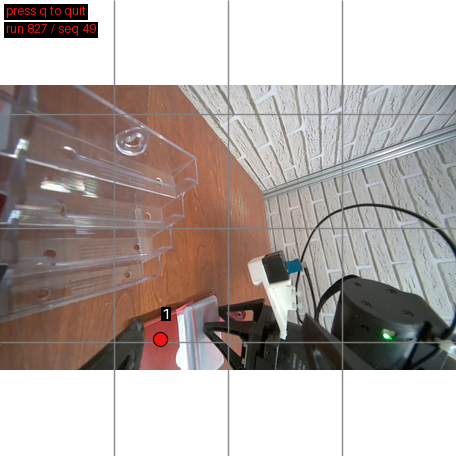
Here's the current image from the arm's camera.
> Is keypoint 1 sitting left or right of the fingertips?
left
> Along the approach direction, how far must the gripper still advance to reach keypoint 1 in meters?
approximately 0.053 metres
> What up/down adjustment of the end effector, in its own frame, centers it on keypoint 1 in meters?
down by 0.096 metres
